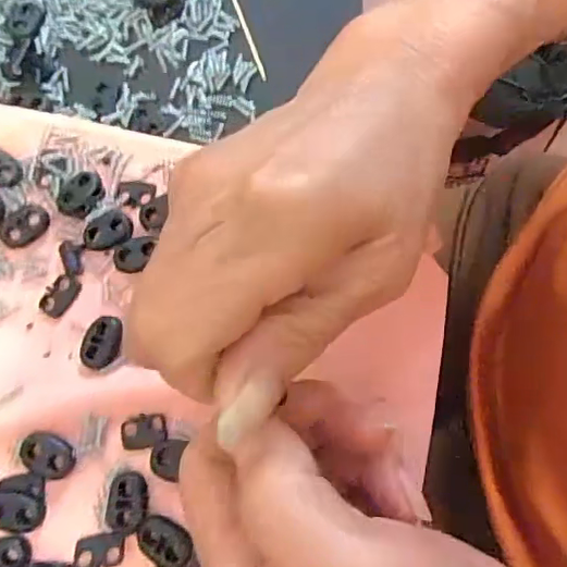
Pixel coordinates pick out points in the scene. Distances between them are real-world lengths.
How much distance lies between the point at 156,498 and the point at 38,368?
0.074m

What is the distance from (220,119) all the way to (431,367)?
0.147m

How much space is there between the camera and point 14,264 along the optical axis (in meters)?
0.280

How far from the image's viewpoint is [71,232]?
279 mm

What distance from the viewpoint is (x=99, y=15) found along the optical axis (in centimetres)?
30.5

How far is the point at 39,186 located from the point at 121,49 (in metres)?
0.079

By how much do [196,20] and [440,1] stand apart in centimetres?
14.5

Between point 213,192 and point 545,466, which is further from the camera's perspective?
point 545,466

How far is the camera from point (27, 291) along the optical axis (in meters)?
0.277

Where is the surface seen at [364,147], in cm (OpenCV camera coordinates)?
(2.1, -3.6, 15.5)

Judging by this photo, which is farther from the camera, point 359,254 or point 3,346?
point 3,346

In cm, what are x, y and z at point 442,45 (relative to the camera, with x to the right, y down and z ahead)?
(5.0, -7.6, 18.3)

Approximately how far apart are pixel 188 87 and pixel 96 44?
0.056 m

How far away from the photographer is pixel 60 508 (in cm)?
25.1

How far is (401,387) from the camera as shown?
0.248 m

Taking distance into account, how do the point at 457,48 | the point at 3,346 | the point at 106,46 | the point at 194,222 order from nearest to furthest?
the point at 194,222 < the point at 457,48 < the point at 3,346 < the point at 106,46

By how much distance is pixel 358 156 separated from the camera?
0.500 ft

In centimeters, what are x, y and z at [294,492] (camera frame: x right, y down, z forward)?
(0.3, 4.9, 15.0)

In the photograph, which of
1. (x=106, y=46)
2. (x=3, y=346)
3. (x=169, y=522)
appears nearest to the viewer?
(x=169, y=522)

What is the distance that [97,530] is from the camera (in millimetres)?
247

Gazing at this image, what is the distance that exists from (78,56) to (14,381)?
157 millimetres

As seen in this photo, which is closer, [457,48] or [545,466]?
[457,48]

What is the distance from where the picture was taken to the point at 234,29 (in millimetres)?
294
